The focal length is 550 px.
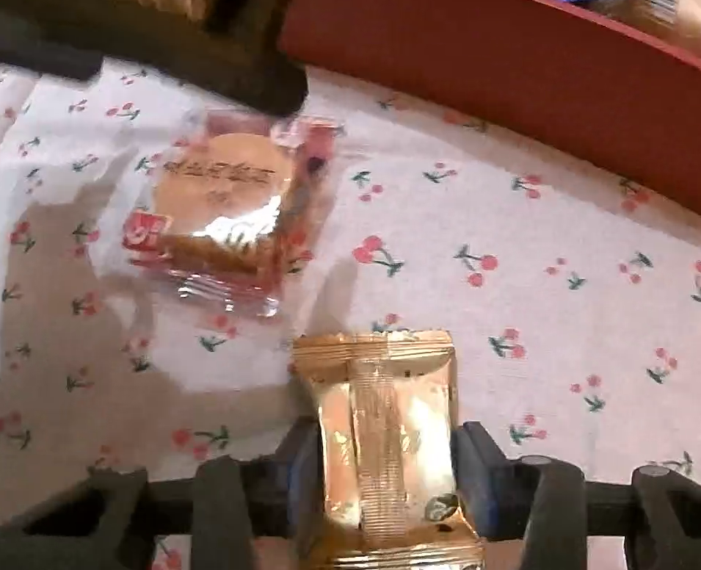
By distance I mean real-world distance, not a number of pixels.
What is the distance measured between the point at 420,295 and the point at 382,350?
39 mm

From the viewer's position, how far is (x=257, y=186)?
0.604 ft

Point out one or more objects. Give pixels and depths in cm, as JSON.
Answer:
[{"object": "cherry-print tablecloth", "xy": [675, 347], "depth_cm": 17.0}, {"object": "gold foil packet", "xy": [389, 457], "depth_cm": 13.8}, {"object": "red box", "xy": [528, 53], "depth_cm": 17.8}]

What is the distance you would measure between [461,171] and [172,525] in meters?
0.168

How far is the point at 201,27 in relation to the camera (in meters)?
0.082

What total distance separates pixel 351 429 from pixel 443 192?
0.103 m

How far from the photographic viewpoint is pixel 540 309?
0.594 feet

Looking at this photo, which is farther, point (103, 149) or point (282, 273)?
point (103, 149)

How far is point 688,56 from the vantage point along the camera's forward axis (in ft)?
0.470

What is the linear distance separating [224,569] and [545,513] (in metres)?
0.047

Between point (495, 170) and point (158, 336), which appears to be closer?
point (158, 336)

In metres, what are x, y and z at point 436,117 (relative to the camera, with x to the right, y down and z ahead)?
(0.036, -0.071, 0.222)

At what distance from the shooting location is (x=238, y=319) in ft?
0.612

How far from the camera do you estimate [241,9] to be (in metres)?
0.086

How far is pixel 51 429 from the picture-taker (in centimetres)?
17.2

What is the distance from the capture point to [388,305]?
18.6 centimetres

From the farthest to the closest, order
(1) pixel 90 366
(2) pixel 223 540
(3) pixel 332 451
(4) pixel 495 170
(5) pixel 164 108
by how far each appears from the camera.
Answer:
1. (5) pixel 164 108
2. (4) pixel 495 170
3. (1) pixel 90 366
4. (3) pixel 332 451
5. (2) pixel 223 540

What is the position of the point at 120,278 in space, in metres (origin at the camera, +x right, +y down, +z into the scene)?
(-0.089, -0.003, 0.197)
